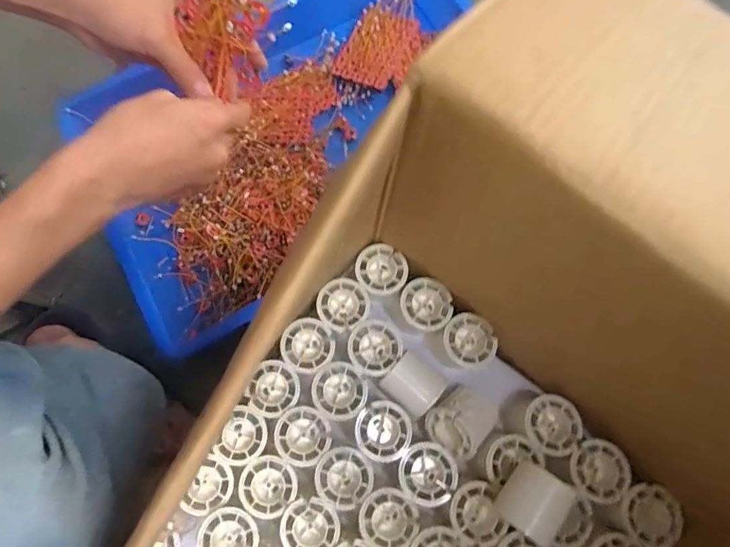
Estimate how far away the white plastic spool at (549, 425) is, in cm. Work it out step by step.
Opposite edges: (552, 394), (552, 457)
Real size: about 6.4 cm
Size in pixels = 457 - 394 = 63 px
Focal length: about 480 px
Depth = focal length * real size / size in pixels = 480 * 6.4 / 63 = 48.8 cm
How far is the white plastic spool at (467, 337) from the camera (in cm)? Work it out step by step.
Opposite edges: (441, 364), (489, 324)
Real size: about 6.6 cm
Size in pixels = sqrt((489 - 441)^2 + (364 - 324)^2) = 62 px
Depth = focal length * real size / size in pixels = 480 * 6.6 / 62 = 51.1 cm
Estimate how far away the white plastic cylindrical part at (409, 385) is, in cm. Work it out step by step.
Opposite edges: (392, 367), (436, 403)
Real size: about 5.9 cm
Size in pixels = sqrt((436 - 392)^2 + (403 - 367)^2) = 57 px
Depth = focal length * real size / size in pixels = 480 * 5.9 / 57 = 49.7 cm
